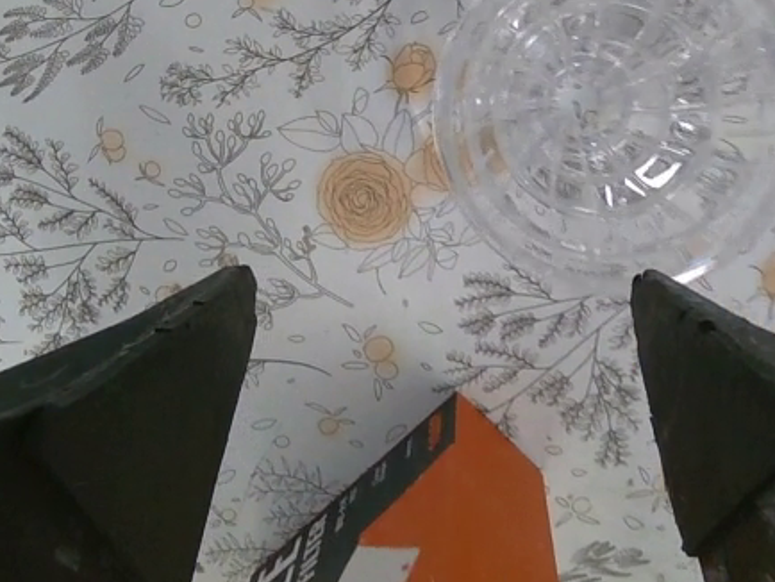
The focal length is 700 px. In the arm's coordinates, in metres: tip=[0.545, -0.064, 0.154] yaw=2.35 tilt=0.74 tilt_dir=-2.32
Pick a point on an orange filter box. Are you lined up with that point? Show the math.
Orange filter box: at (440, 531)
Spot straight below the gripper: (457, 196)
Gap right in the image ≈ -0.002 m
Gap up in the image ≈ -0.092 m
Image right, in the arm's axes = (cos(yaw), sin(yaw)) = (cos(2.35), sin(2.35)) = (-0.703, 0.711)
Image up, in the arm's axes = (-sin(yaw), cos(yaw)) = (-0.711, -0.703)
Move = gap right × image right + gap up × image up = -0.002 × (-0.703, 0.711) + (-0.092) × (-0.711, -0.703) = (0.067, 0.063) m
New position = tip + move = (0.545, -0.064) + (0.067, 0.063) = (0.612, -0.001) m
Distance to move = √(0.067² + 0.063²) = 0.092 m
Lined up (within 0.02 m)? 0.092 ≥ 0.02, so no
